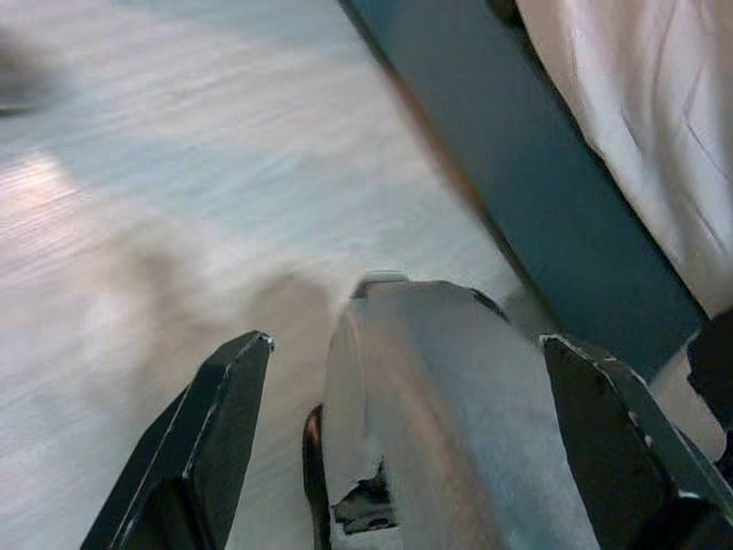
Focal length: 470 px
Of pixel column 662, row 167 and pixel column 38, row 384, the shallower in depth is pixel column 662, row 167.
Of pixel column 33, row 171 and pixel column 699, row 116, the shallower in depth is pixel column 699, row 116.
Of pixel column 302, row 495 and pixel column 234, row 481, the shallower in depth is pixel column 234, row 481.
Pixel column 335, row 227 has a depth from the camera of sixty centimetres.
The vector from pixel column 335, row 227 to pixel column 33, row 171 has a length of thirty-five centimetres.
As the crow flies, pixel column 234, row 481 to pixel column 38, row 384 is forty-nine centimetres.
